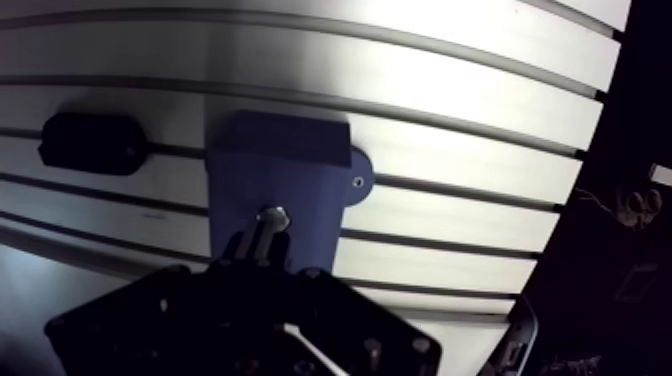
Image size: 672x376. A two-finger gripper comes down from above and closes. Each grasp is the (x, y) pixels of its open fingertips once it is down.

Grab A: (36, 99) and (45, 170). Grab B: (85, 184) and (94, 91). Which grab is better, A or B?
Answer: B

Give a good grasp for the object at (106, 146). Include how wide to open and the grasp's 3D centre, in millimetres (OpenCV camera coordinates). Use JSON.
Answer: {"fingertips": [[90, 102], [97, 178]], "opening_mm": 65, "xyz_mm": [-187, -44, 256]}

